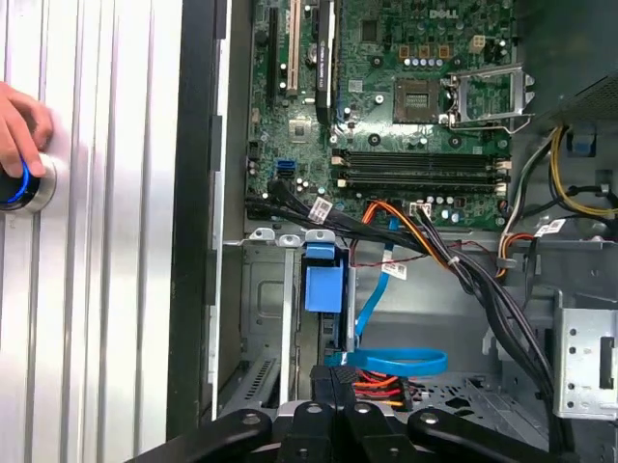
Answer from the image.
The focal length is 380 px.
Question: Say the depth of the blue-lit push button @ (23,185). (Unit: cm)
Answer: 37.6 cm.

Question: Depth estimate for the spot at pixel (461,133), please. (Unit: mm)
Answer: 356 mm.

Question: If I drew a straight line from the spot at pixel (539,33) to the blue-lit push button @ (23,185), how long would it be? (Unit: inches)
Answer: 19.5 in.

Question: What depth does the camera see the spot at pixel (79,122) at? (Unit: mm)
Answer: 402 mm.

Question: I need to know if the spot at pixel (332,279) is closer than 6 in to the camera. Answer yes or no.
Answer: No.

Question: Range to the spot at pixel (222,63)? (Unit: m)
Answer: 0.217 m.

